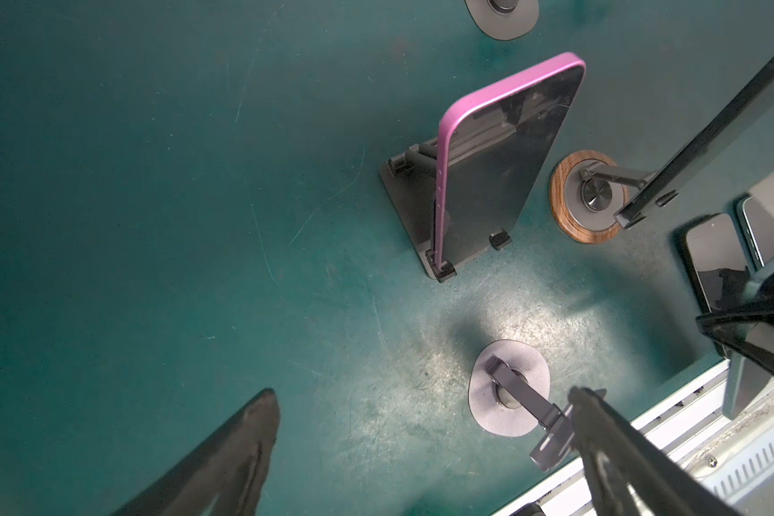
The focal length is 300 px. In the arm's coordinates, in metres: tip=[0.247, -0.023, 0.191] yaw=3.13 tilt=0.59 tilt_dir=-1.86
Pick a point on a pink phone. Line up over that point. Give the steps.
Pink phone: pixel (499, 126)
Going straight down, the gripper lands at: (384, 320)
Gap right in the image ≈ 0.038 m
Gap up in the image ≈ 0.098 m
Image right, in the arm's axes = (cos(yaw), sin(yaw)) = (cos(3.13), sin(3.13)) = (-1.000, 0.012)
Image up, in the arm's axes = (-sin(yaw), cos(yaw)) = (-0.012, -1.000)
Move = gap right * image right + gap up * image up = 0.038 * (-1.000, 0.012) + 0.098 * (-0.012, -1.000) = (-0.039, -0.098) m
New position = tip + move = (0.247, -0.023) + (-0.039, -0.098) = (0.208, -0.121) m
Length of the move = sqrt((-0.039)^2 + (-0.098)^2) = 0.105 m
Already lined up (within 0.02 m)? 0.105 >= 0.02, so no
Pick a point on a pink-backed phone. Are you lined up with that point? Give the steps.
Pink-backed phone: pixel (523, 80)
Going straight down, the gripper lands at: (384, 320)
Gap right in the image ≈ 0.043 m
Gap up in the image ≈ 0.111 m
Image right, in the arm's axes = (cos(yaw), sin(yaw)) = (cos(3.13), sin(3.13)) = (-1.000, 0.012)
Image up, in the arm's axes = (-sin(yaw), cos(yaw)) = (-0.012, -1.000)
Move = gap right * image right + gap up * image up = 0.043 * (-1.000, 0.012) + 0.111 * (-0.012, -1.000) = (-0.044, -0.110) m
New position = tip + move = (0.247, -0.023) + (-0.044, -0.110) = (0.203, -0.133) m
Length of the move = sqrt((-0.044)^2 + (-0.110)^2) = 0.118 m
Lined up (within 0.02 m)? 0.118 >= 0.02, so no
